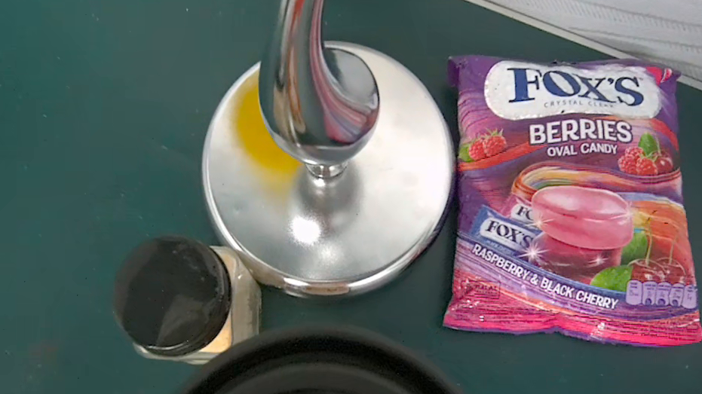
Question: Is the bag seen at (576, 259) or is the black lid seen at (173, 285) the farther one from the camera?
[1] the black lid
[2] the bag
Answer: 2

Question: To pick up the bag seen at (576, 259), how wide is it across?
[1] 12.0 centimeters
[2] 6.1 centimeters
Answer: 1

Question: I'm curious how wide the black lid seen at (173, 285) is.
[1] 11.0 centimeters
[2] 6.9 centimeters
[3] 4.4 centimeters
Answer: 3

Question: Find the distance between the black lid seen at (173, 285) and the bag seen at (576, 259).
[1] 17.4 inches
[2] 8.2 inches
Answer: 2

